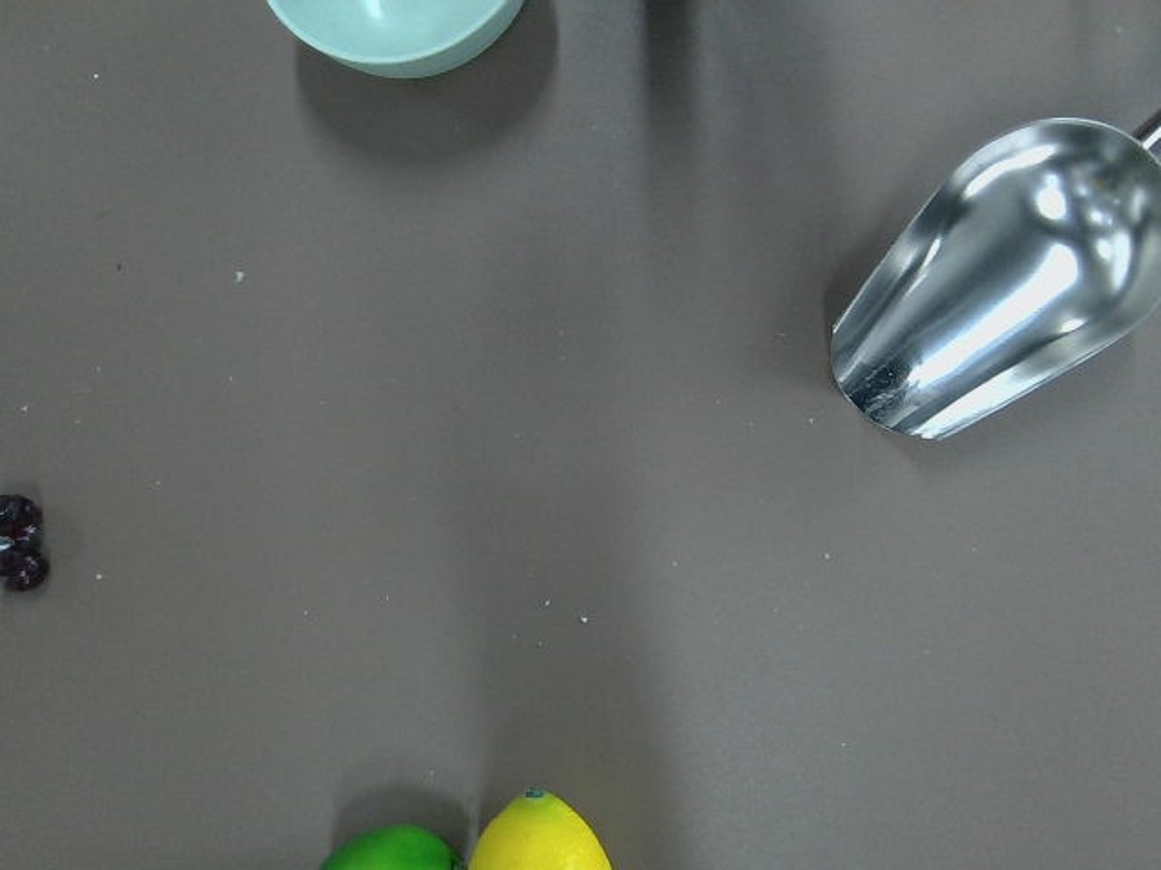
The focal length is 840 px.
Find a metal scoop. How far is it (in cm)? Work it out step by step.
Location: (998, 272)
Opposite edges: (950, 172), (1073, 367)
Size in the image = √((1073 - 950)² + (367 - 172)²) = 231 px
Actual size ≈ 9.9 cm
Distance = focal length × actual size / size in the image = 840 × 9.9 / 231 = 36.0 cm
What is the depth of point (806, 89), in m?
0.400
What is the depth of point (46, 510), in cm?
44.3
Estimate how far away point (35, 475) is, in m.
0.444
